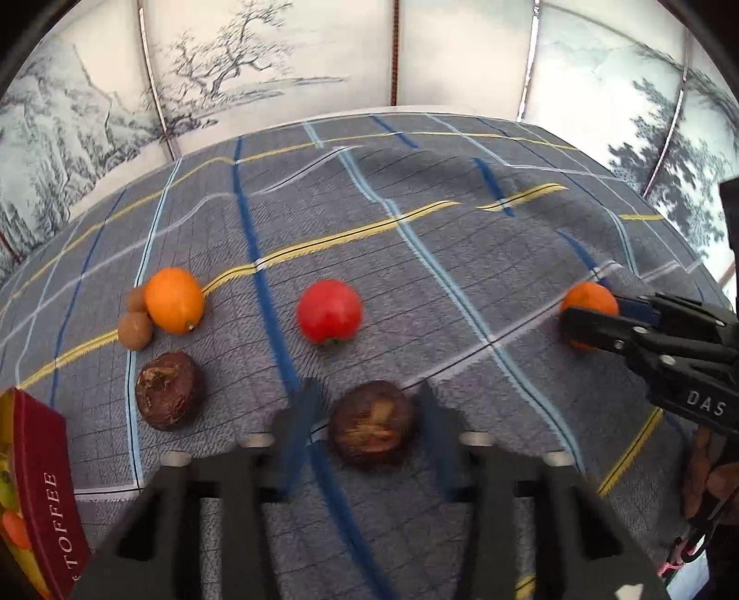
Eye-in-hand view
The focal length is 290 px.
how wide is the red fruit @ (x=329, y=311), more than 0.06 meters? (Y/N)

N

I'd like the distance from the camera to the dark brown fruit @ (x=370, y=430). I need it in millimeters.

Around 97 millimeters.

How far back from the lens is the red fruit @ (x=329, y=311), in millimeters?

It's 132 millimeters away.

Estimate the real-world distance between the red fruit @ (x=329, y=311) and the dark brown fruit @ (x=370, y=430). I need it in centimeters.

I'd say 5.9 centimeters.

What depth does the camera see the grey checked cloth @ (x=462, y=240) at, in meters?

Somewhere near 0.194 meters.

